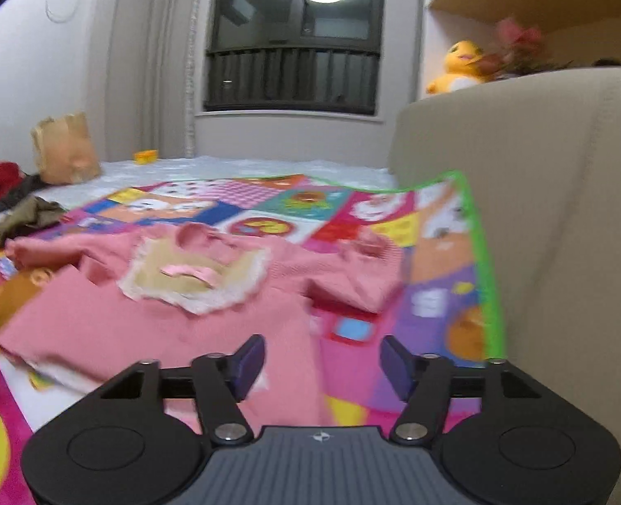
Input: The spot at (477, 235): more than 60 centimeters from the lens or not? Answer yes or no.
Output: No
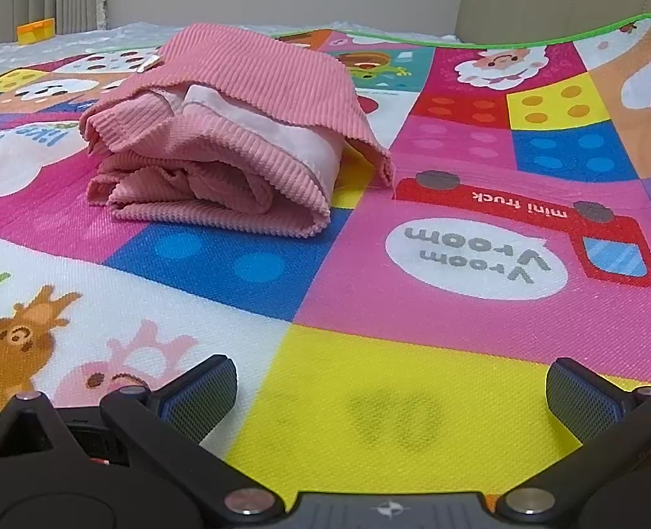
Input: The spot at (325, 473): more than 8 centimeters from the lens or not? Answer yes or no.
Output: Yes
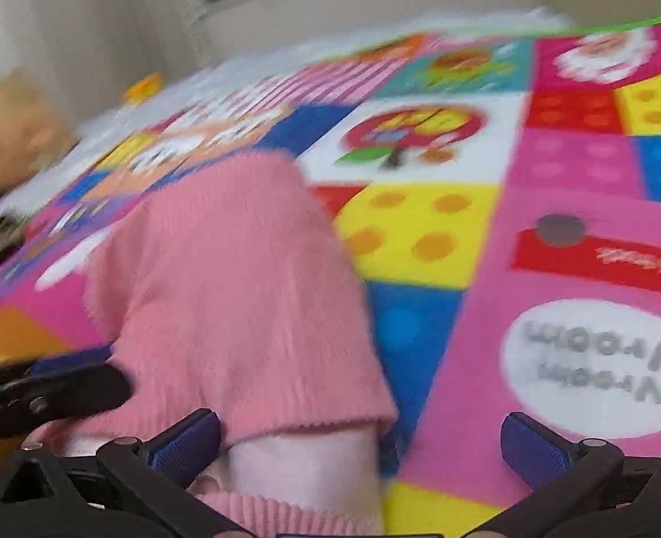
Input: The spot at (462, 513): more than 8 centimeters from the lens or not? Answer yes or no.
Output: Yes
